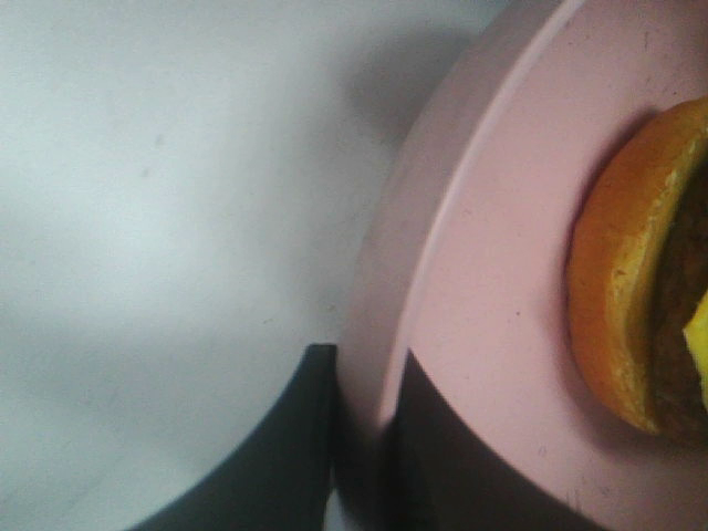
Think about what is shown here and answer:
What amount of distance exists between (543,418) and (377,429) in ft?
0.30

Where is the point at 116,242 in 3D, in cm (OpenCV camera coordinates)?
(-6.9, 0.0, 16.1)

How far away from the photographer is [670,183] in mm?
150

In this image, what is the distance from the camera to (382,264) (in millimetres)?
96

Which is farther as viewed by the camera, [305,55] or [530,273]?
[305,55]

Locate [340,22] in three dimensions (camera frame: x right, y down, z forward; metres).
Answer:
(-0.005, -0.072, 0.181)

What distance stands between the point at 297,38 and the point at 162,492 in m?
0.16

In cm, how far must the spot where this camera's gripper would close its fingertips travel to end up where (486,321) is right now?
4.4

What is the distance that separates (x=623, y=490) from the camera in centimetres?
17.4

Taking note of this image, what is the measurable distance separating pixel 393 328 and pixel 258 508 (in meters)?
0.04

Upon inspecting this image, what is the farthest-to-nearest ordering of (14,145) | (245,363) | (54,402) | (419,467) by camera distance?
(245,363), (54,402), (14,145), (419,467)

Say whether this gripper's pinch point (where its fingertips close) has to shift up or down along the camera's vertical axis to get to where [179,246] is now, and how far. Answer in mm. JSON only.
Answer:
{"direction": "up", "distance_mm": 31}

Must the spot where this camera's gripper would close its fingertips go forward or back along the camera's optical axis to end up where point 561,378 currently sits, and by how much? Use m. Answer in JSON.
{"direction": "forward", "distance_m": 0.044}

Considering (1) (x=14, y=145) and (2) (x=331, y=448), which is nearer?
(2) (x=331, y=448)

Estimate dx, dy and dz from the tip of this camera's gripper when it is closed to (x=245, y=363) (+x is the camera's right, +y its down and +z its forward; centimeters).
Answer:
(-4.0, 1.2, 8.1)

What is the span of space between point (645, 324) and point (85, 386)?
163mm

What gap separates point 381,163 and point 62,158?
0.11 metres

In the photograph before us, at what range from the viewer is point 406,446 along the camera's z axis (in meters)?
0.08

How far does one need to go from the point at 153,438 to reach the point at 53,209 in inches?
3.38

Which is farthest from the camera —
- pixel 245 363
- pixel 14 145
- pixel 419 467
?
pixel 245 363

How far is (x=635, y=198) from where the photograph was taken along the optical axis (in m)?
0.15

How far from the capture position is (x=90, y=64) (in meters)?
0.14

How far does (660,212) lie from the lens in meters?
0.15

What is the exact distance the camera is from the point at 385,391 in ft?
0.29

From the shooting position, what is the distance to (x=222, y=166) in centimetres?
17.2

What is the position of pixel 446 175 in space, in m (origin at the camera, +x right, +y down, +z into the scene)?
(0.015, -0.011, 0.092)
